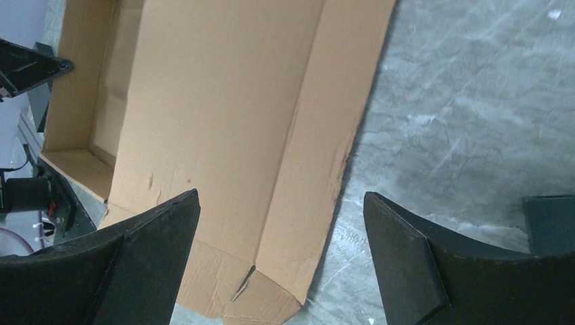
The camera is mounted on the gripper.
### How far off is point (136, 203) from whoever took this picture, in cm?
29.4 centimeters or so.

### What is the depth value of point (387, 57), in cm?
About 21.1 centimeters.

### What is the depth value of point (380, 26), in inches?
Roughly 8.4 inches from the viewpoint.

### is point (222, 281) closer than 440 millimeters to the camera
yes

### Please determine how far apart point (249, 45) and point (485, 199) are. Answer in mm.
Best guess: 213 millimeters.

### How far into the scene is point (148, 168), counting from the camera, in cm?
Close to 28.9 centimeters.

